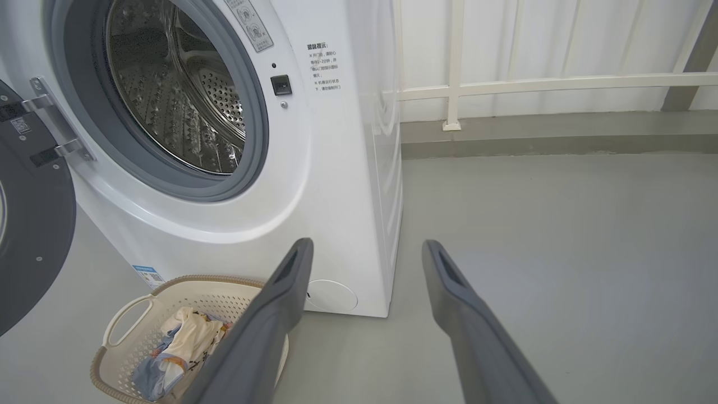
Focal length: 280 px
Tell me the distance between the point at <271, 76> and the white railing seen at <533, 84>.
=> approximately 1.018m
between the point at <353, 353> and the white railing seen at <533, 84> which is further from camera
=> the white railing seen at <533, 84>
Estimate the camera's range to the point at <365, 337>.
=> approximately 0.515m
